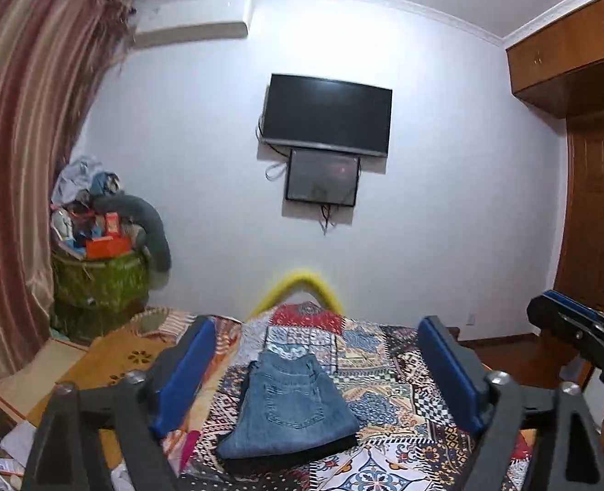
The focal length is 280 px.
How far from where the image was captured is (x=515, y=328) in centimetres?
183.1

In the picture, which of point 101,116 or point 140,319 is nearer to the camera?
point 140,319

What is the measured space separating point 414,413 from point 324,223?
126.8 centimetres

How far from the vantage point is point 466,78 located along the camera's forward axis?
1.49 metres

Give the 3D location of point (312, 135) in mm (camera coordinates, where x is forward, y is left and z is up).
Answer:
(1500, -57, 617)

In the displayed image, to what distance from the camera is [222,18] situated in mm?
1287

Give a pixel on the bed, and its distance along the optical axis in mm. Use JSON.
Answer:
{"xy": [407, 465], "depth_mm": 344}

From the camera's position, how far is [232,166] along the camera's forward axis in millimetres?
1583

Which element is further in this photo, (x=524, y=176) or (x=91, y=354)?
(x=524, y=176)

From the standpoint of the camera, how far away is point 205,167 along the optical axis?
1.58 metres

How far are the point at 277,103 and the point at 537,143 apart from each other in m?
2.04

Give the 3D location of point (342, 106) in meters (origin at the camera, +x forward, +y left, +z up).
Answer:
(1.476, -0.226, 0.805)

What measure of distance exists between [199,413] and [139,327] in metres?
0.58

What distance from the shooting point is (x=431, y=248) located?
5.546ft

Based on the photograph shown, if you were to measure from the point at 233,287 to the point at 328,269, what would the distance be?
0.60 metres

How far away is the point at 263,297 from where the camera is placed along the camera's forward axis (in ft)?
5.62

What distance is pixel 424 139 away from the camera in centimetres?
157.0

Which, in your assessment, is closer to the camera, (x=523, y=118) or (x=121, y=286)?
(x=121, y=286)
